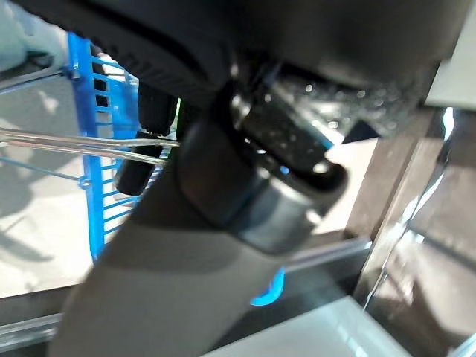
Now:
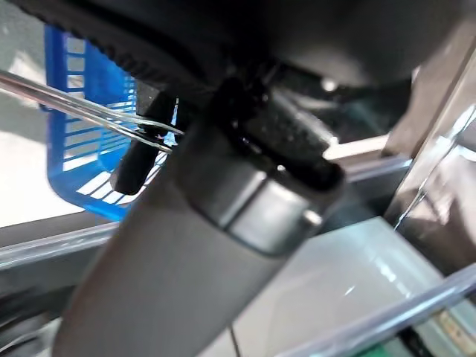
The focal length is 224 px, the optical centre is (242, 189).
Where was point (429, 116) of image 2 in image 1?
[382, 204]
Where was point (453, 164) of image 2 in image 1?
[408, 247]
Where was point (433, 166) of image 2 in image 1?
[391, 248]
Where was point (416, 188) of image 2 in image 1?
[379, 268]
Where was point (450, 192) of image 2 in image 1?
[410, 273]
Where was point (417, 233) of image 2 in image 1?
[386, 313]
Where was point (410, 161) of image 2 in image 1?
[370, 243]
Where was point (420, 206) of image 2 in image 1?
[385, 285]
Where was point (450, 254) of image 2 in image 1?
[419, 338]
